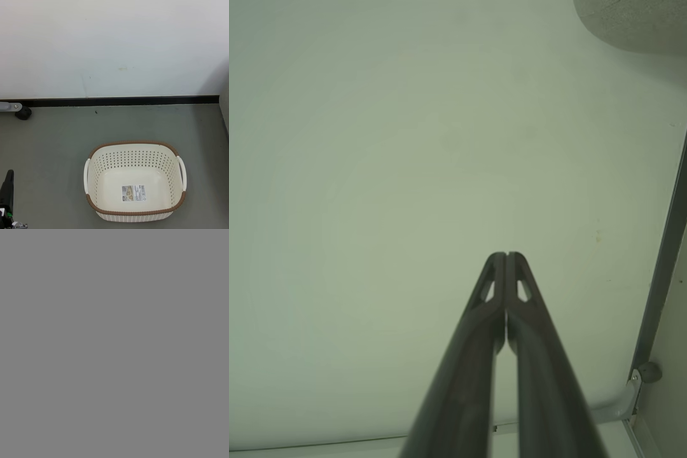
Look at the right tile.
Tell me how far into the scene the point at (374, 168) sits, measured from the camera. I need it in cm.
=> 61.1 centimeters
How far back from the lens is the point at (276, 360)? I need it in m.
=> 0.813 meters
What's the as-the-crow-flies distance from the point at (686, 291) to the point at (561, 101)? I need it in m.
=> 0.518 meters
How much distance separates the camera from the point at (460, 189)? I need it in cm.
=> 62.5 centimeters
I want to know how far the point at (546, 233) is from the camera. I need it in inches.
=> 26.0 inches
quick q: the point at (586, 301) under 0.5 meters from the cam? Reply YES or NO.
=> NO
